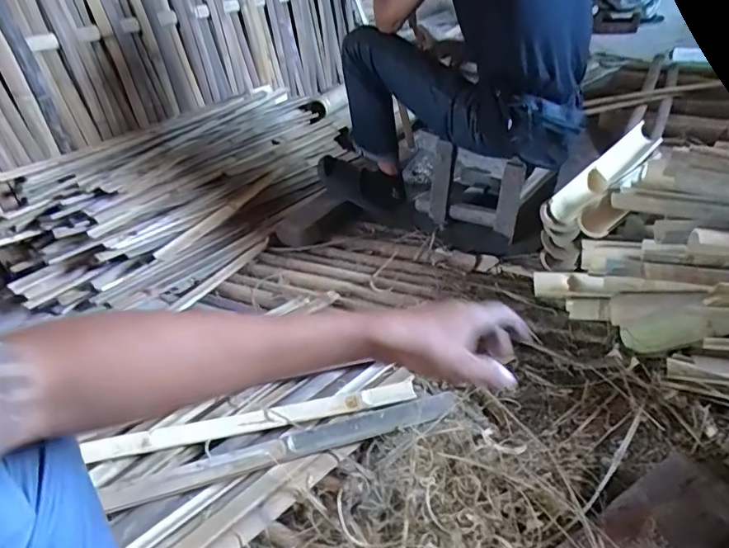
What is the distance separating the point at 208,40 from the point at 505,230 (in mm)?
1661

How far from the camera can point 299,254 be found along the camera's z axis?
1531 millimetres

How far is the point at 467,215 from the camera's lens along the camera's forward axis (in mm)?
1508

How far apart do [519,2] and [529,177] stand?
1.394 ft

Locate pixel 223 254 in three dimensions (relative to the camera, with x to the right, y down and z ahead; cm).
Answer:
(-40.6, -5.6, 147.4)

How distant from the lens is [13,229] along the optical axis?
138.7cm

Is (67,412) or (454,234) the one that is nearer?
(67,412)

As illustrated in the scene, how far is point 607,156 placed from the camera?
138.5 cm

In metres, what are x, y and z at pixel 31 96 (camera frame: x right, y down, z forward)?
(-0.925, -0.492, 1.418)

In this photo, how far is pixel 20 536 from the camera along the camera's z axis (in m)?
0.39

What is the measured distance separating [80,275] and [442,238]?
1.01m

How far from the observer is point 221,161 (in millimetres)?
1735

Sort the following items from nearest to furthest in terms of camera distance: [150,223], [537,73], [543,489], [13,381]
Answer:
[13,381] → [543,489] → [537,73] → [150,223]

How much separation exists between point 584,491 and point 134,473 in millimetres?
750

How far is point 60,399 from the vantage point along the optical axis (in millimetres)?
339

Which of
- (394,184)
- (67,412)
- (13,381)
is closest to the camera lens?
(13,381)

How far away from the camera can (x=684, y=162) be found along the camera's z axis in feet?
3.55

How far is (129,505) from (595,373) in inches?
35.29

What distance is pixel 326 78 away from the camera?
8.201ft

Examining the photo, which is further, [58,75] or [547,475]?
[58,75]

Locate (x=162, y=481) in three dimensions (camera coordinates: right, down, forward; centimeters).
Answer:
(-34.0, 34.8, 85.6)

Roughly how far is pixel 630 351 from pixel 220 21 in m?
2.18

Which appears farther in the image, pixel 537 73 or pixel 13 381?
pixel 537 73
